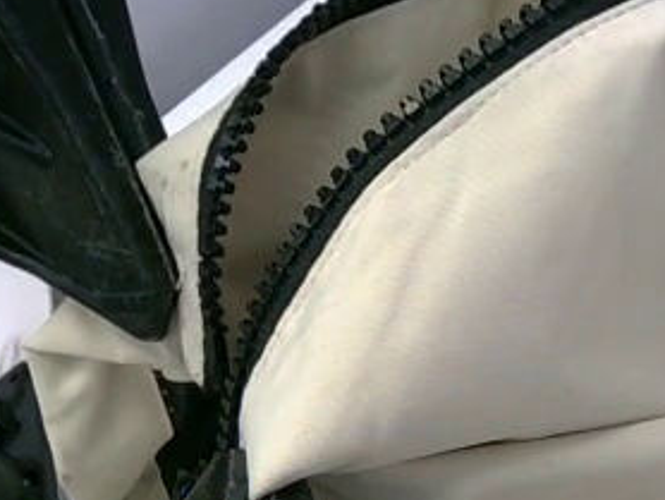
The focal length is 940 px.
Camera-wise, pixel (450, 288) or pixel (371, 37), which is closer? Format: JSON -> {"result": "pixel (450, 288)"}
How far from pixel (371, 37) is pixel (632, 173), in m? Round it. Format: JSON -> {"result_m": 0.05}
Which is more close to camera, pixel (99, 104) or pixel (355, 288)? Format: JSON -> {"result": "pixel (355, 288)"}
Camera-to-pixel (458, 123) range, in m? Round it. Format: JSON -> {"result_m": 0.14}
